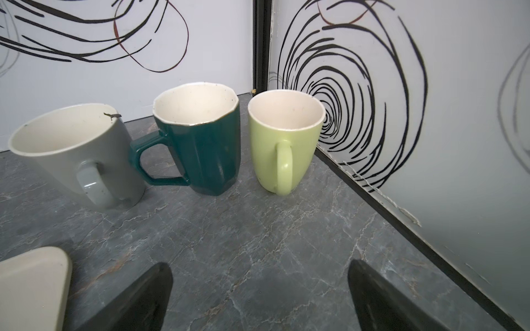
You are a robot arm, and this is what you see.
If the wrist rolled 180 degrees so the camera is upside down, would the pale green ceramic mug near (288,114) show up to the left or right of the dark teal mug near (196,111)? left
Would a leftward swipe starting at the pale green ceramic mug near (288,114), as seen by the camera, head toward the dark teal mug near (196,111)? yes
